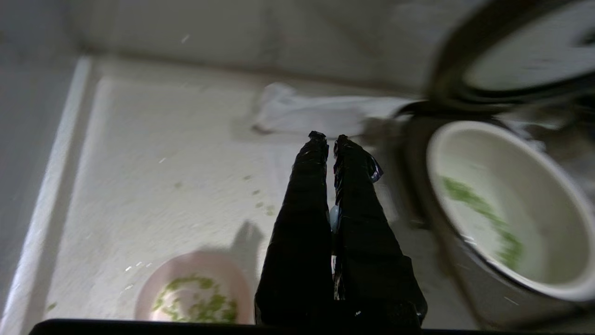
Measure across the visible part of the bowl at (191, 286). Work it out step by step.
Actual span: about 12.4 cm
Opposite edges: (144, 285), (248, 288)
Span in pixels = sqrt((248 - 144)^2 + (288 - 285)^2) = 104 px
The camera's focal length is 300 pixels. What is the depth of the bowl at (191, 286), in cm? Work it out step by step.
Depth = focal length * actual span / span in pixels = 300 * 12.4 / 104 = 35.8 cm
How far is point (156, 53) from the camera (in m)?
0.473
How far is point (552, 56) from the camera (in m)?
0.364
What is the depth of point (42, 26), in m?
0.321
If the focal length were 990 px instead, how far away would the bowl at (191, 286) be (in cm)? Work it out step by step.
Depth = focal length * actual span / span in pixels = 990 * 12.4 / 104 = 118.0 cm
